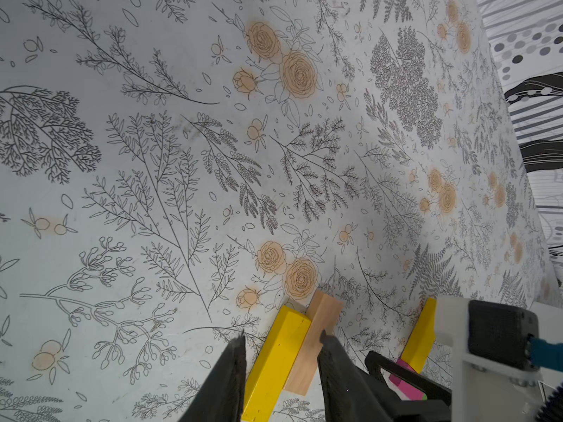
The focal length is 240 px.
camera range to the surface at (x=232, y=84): 0.19 meters
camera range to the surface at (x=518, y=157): 0.46 meters
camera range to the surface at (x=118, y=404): 0.17 meters
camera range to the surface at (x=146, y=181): 0.17 meters
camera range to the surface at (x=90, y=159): 0.15 meters
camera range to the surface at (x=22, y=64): 0.14 meters
